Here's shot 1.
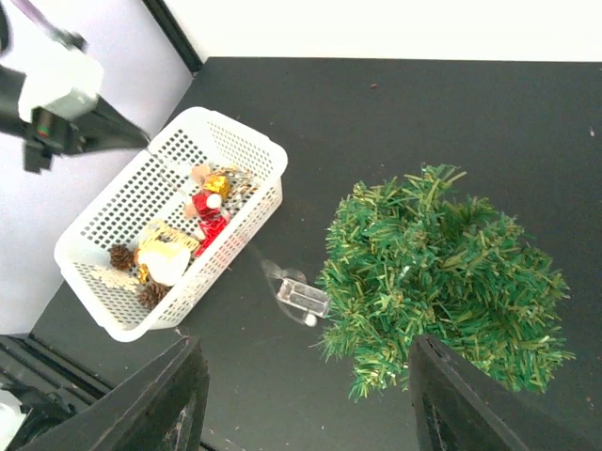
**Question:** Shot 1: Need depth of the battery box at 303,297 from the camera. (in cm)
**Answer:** 53.0

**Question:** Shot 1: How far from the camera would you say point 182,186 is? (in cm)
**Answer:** 69.6

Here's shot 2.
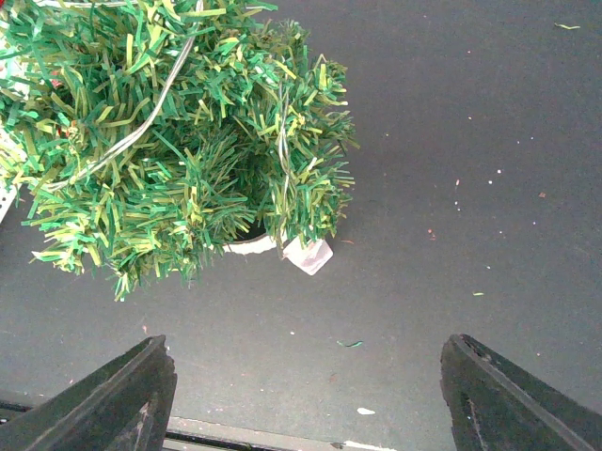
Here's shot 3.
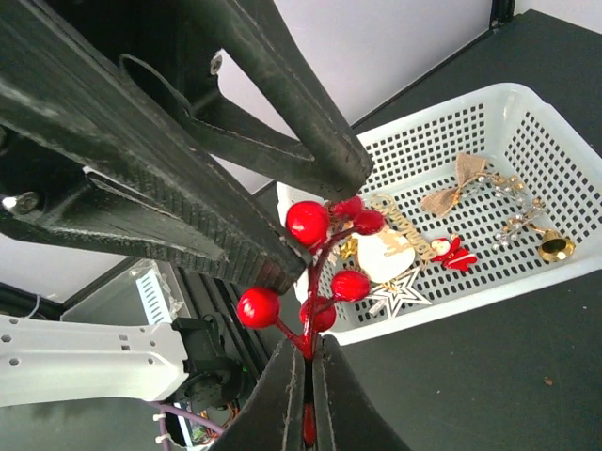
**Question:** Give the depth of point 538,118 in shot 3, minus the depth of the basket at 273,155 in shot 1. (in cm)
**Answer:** -11.2

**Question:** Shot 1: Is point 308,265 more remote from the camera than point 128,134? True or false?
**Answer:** true

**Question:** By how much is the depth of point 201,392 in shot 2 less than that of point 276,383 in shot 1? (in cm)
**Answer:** 12.7

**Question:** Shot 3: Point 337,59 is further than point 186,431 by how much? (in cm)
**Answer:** 12.3

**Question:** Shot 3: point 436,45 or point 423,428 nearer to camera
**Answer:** point 423,428

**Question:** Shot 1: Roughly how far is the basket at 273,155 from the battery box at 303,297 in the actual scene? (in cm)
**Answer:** 21.3

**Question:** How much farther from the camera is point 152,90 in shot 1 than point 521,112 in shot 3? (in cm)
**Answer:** 39.7

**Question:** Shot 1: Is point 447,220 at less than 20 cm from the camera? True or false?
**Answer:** false

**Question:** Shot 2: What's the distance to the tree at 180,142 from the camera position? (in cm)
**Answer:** 16.4

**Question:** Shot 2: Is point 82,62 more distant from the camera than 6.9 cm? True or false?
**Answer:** true

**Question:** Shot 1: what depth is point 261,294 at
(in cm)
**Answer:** 55.7

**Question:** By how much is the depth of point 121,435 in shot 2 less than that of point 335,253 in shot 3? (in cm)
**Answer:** 44.7

